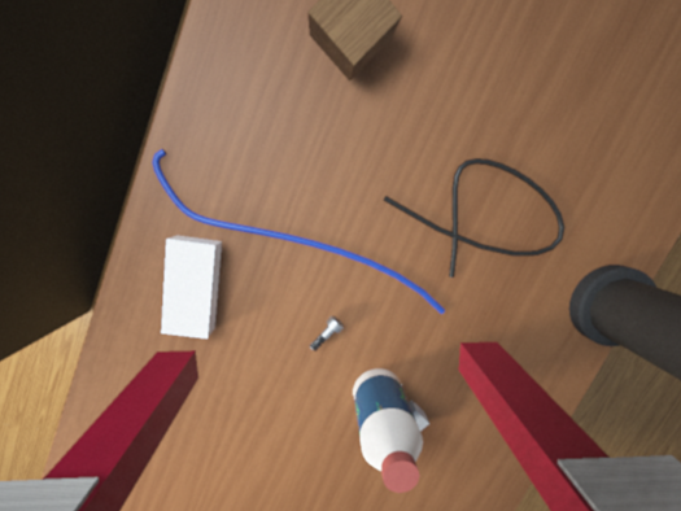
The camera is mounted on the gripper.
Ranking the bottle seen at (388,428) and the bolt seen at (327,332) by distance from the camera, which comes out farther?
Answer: bolt
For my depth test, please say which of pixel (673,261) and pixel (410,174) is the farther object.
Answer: pixel (673,261)
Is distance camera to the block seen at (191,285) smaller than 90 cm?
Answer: yes
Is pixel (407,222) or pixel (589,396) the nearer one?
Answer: pixel (407,222)
